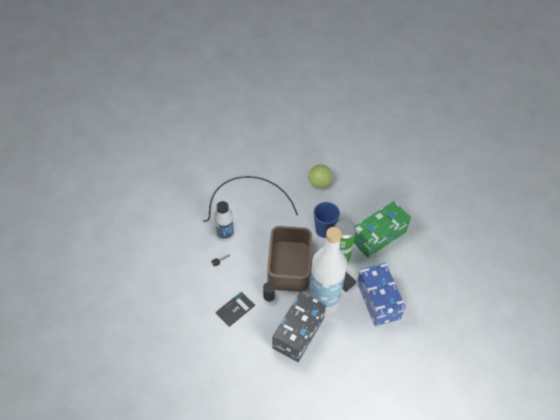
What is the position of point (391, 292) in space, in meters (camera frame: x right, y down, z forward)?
(0.263, 0.195, 1.481)

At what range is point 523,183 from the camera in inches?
69.52

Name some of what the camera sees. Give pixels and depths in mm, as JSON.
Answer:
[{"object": "cup", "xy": [325, 215], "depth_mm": 1651}, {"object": "cylinder", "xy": [269, 291], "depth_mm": 1503}]

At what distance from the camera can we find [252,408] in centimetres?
138.6

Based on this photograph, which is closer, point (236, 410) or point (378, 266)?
point (236, 410)

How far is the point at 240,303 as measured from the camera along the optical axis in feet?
5.04

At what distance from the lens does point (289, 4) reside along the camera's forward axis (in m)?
2.22

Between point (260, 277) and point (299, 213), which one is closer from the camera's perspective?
point (260, 277)

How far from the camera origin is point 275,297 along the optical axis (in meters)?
1.54

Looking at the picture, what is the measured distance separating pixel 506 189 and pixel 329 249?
69.3cm

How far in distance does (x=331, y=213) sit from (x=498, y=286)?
1.496 ft

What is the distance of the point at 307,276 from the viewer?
1506 mm

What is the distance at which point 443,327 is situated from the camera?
1504mm

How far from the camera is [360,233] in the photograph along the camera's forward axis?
5.172 ft

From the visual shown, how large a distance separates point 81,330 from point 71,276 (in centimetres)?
15.4

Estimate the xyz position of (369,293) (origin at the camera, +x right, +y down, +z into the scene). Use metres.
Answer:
(0.212, 0.197, 1.481)

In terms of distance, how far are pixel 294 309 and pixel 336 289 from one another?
4.34 inches

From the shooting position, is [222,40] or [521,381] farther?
[222,40]
